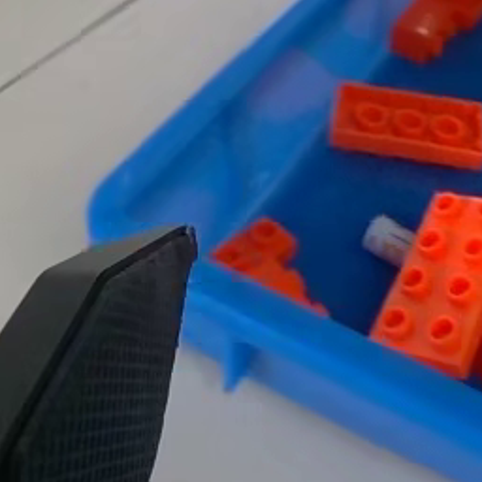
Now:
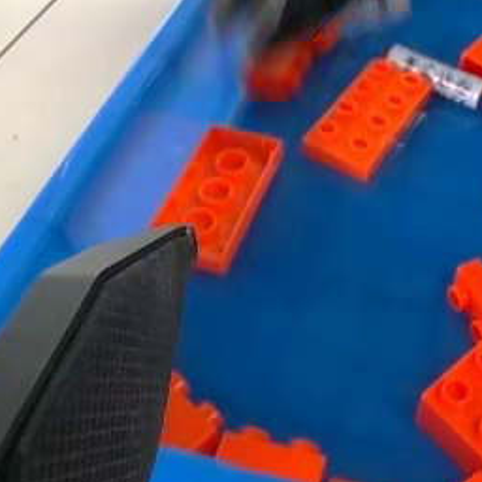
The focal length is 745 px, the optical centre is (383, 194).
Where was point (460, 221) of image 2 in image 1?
out of view
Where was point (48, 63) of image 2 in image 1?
out of view
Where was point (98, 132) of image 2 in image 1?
[272, 36]
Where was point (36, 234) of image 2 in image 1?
[207, 107]
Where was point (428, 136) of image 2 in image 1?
out of view
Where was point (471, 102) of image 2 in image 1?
out of view
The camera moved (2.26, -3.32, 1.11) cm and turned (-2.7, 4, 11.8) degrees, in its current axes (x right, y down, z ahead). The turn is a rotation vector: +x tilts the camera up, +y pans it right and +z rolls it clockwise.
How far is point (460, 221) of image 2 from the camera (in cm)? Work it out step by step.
In image 1: out of view, so can't triangulate
Estimated depth ~ 27.9 cm
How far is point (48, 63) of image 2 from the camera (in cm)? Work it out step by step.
In image 1: out of view, so can't triangulate
Estimated depth ~ 33.3 cm
